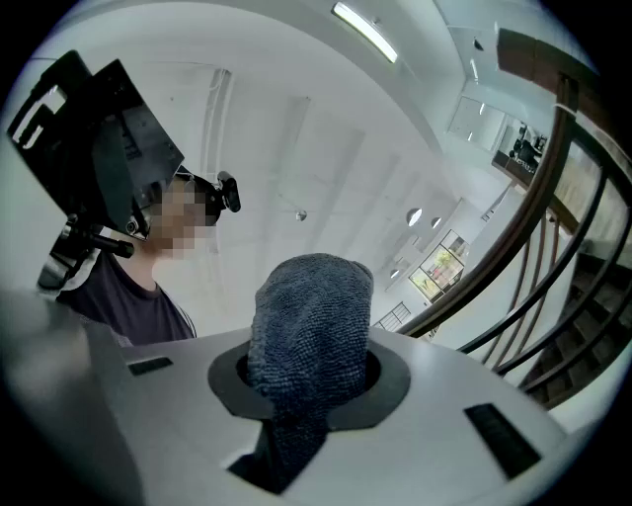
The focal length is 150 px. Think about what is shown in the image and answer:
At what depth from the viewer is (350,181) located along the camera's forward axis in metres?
3.01

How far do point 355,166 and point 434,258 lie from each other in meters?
6.47

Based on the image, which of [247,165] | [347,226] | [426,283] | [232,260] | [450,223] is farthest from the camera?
[426,283]

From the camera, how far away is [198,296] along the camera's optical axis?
9.755ft

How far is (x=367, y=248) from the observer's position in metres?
5.43

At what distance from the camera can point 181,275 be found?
2.36m

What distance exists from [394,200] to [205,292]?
5.75m

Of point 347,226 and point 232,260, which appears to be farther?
point 347,226

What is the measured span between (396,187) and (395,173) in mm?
482

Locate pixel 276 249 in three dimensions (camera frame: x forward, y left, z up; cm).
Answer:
(333.4, 87.6, -2.3)

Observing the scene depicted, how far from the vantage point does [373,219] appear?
437.9cm

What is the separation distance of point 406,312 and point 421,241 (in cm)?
393.7

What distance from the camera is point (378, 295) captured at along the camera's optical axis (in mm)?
7273

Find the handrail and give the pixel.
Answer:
(522, 209)

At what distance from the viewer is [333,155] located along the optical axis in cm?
244.0

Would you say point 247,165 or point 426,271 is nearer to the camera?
point 247,165

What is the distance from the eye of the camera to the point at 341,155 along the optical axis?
250.7 centimetres

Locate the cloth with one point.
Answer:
(311, 297)

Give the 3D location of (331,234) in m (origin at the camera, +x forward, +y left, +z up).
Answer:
(3.928, -0.449, 0.368)
